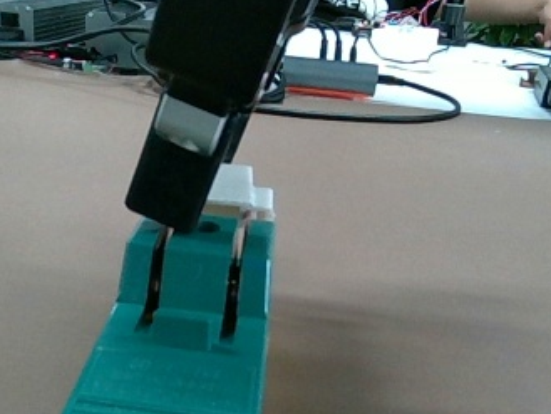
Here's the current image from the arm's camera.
### Need depth of the surface at (448, 205) from the camera.
377 millimeters

### If you stretched a string from the surface at (280, 106) straight to the load switch located at (171, 396), how long would it be?
449 millimeters

### What's the distance to the load switch located at (171, 396) from the camera position?
144 millimeters

### the depth at the surface at (94, 258)?
269 millimeters

### How distant is the surface at (94, 258) from the surface at (255, 376)?
136 millimeters

